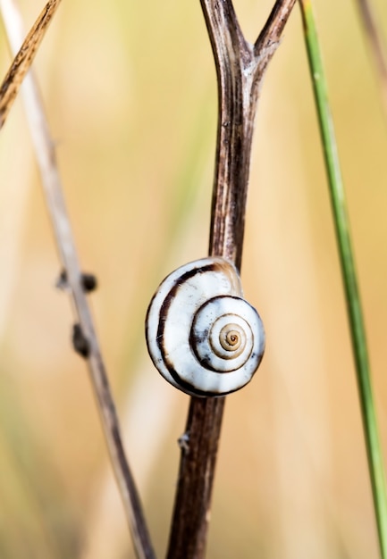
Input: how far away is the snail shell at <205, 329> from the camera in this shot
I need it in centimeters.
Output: 10
